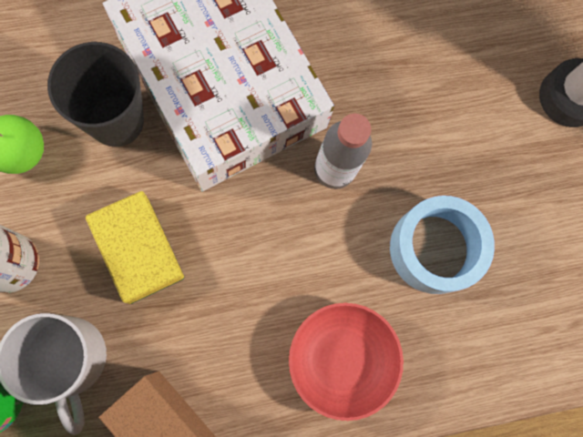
Say the depth of point (101, 307).
A. 69 centimeters
B. 7 centimeters
C. 33 centimeters
D. 15 centimeters
A. 69 centimeters
Need depth of the sponge seen at (135, 248) from the camera.
A. 16 centimeters
B. 33 centimeters
C. 67 centimeters
D. 138 centimeters
C. 67 centimeters
Tell me the distance from the viewpoint to the box seen at (222, 79).
A. 67 centimeters
B. 142 centimeters
A. 67 centimeters
how far apart the sponge seen at (135, 248) and the bowl seen at (346, 361)
A. 43 centimeters
B. 26 centimeters
B. 26 centimeters
I want to know how far the box seen at (222, 79) is from point (320, 361).
A. 7 centimeters
B. 3 centimeters
C. 15 centimeters
D. 32 centimeters
D. 32 centimeters
Estimate the distance from the camera to the bowl seen at (346, 361).
A. 104 centimeters
B. 156 centimeters
C. 69 centimeters
C. 69 centimeters
How far away does point (346, 323) sit from the point where this was shot?
A. 126 centimeters
B. 70 centimeters
B. 70 centimeters
Say how far point (381, 319) is from point (303, 352).
A. 9 centimeters
B. 6 centimeters
C. 3 centimeters
D. 5 centimeters
A. 9 centimeters
